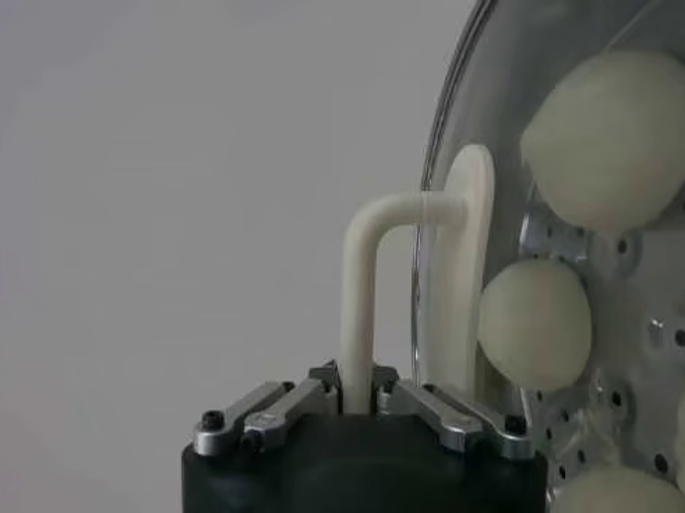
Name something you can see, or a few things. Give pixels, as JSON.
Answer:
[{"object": "glass lid", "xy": [445, 223]}]

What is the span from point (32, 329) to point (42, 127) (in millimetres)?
214

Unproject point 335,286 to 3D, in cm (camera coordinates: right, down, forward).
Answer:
(-0.8, 3.3, 50.9)

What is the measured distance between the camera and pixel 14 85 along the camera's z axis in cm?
44.3

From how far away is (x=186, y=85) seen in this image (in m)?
0.45

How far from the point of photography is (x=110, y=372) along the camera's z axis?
1.645 ft

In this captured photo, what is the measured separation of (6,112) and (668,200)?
0.55 meters

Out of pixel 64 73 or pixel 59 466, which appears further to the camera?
pixel 59 466

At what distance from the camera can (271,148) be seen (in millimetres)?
466

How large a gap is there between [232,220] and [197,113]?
0.11 m

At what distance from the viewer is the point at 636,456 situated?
0.20 metres

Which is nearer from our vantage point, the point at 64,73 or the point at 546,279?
the point at 546,279

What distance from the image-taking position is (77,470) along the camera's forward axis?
515 mm

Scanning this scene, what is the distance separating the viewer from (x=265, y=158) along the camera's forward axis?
467mm

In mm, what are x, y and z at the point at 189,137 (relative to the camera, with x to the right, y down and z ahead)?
(-155, -120, 458)

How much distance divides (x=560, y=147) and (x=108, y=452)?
0.55 metres

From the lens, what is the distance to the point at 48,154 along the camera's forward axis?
45.4cm
